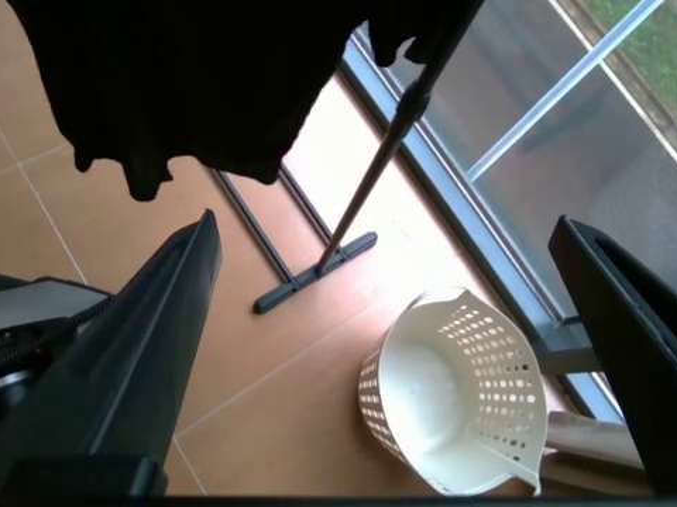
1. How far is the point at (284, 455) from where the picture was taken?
Looks like 110.7 centimetres.
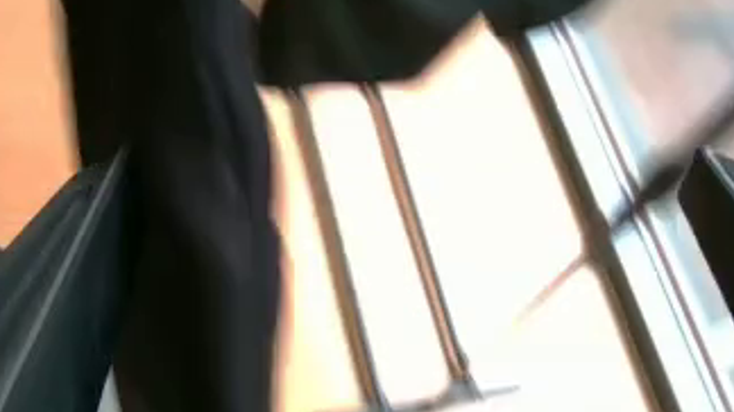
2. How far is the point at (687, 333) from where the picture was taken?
Looks like 135.5 centimetres.
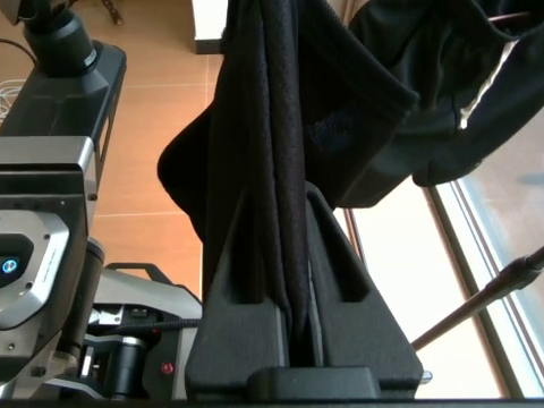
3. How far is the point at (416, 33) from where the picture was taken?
Looks like 48.6 centimetres.
